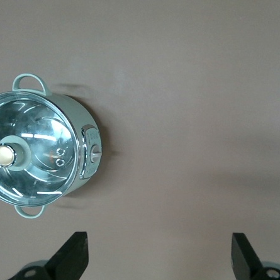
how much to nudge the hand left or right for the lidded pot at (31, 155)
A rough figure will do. 27 centimetres left
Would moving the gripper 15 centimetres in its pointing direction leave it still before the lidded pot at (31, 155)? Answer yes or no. yes
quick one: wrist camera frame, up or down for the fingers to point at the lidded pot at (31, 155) up
